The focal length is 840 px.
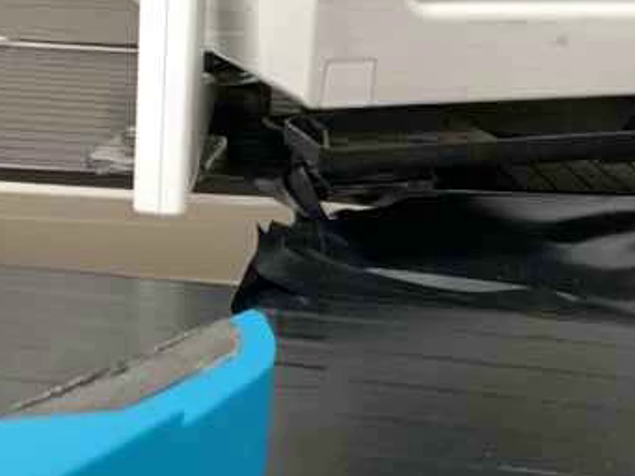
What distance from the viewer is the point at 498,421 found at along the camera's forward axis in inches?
8.03

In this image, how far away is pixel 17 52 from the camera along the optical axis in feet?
1.731

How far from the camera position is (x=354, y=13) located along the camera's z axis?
0.763 feet

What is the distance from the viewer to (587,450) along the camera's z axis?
0.645 feet

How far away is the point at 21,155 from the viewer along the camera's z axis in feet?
1.167

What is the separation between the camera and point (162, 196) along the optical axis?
0.261m
